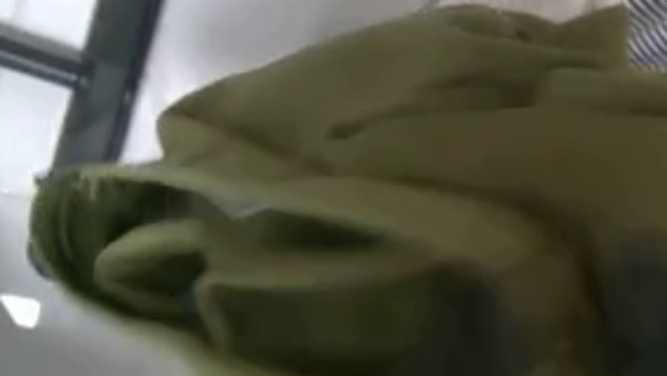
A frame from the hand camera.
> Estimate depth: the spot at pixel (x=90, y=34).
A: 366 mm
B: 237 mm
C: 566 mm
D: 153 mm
C
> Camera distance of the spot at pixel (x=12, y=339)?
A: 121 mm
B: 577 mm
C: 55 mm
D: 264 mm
B
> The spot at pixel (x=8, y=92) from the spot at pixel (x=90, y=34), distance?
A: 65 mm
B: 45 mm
A
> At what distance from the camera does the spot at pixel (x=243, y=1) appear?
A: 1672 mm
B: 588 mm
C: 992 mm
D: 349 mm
B
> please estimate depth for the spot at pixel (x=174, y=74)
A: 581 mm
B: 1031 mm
A
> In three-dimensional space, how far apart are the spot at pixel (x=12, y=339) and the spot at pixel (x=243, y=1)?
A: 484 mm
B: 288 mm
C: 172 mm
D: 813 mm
B
